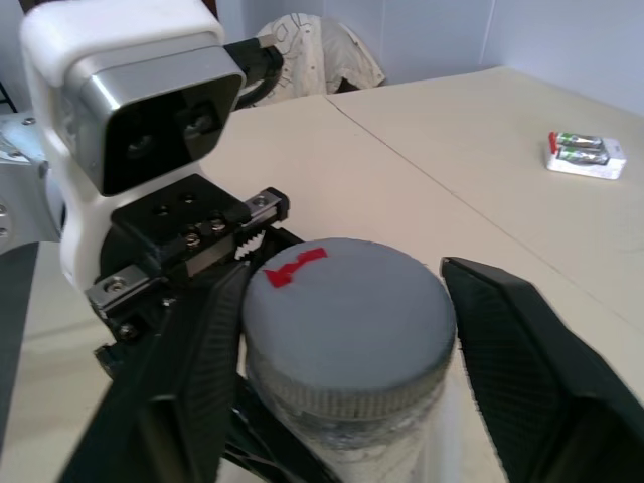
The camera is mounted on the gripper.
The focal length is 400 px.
From where the picture was taken, the lid seen at (347,322) is about eighty-five millimetres away.
From where the picture was taken, pixel (23,153) is about one hundred fifty-five millimetres away.
From where the picture was taken, pixel (283,450) is about ninety-one millimetres away.
From where the picture was taken, pixel (567,169) is about four hundred forty-three millimetres away.
